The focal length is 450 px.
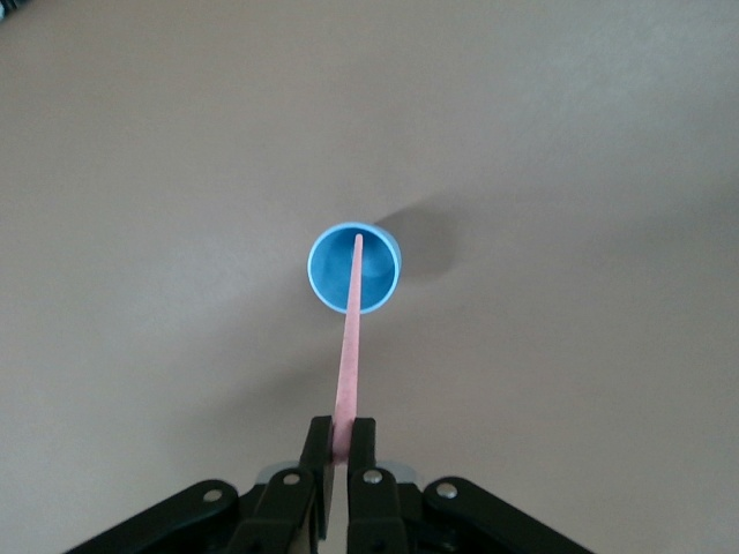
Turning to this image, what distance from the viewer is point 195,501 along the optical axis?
106 mm

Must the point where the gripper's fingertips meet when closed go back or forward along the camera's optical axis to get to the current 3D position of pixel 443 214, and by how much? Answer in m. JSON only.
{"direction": "forward", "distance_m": 0.301}

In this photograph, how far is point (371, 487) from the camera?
11.2 cm

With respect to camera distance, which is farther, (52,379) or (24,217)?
(52,379)

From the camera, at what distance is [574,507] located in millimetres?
498

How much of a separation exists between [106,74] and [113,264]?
8.73 inches

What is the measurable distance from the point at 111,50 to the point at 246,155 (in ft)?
0.647

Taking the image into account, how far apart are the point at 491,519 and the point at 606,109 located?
1.421 ft

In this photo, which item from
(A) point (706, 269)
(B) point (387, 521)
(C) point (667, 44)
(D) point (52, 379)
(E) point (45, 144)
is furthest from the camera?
(D) point (52, 379)

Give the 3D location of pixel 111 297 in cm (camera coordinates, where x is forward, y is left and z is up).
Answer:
(56.0, 32.9, -2.3)

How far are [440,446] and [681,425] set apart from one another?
0.827 feet

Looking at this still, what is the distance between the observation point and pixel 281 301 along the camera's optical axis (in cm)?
51.8

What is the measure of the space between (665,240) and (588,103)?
0.153 meters

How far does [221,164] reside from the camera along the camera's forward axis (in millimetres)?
500

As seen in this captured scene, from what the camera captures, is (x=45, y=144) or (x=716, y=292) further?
(x=45, y=144)

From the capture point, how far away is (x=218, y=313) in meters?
0.536

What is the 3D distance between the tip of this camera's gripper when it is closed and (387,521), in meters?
0.072

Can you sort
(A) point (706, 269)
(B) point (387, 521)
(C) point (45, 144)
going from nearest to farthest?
1. (B) point (387, 521)
2. (A) point (706, 269)
3. (C) point (45, 144)

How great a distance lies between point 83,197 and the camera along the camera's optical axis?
541mm

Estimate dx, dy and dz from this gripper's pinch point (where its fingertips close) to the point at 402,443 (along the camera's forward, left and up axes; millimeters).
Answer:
(359, -46, -134)

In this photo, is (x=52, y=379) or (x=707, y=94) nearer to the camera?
(x=707, y=94)

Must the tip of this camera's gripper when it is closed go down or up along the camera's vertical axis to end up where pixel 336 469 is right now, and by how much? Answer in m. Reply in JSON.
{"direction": "down", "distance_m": 0.097}

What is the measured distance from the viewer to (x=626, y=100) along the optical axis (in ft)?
1.361

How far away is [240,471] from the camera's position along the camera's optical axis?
1.879ft

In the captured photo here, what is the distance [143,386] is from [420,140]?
18.19 inches

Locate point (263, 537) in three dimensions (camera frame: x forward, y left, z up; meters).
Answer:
(0.088, 0.021, -0.051)

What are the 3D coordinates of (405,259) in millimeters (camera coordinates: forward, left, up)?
(482, -36, 21)
